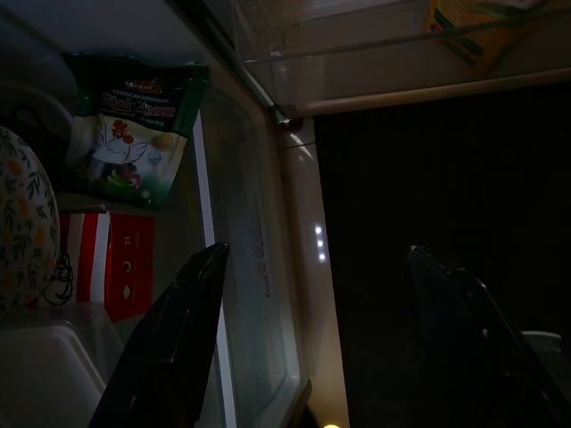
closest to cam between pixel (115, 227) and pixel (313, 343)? pixel (115, 227)
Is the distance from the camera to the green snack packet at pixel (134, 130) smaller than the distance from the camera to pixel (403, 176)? yes
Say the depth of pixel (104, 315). roughly 35.4 centimeters
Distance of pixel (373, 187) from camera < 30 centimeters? no
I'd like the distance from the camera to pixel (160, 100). roughly 40.7 centimeters
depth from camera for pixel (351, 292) roughly 65.0 centimeters
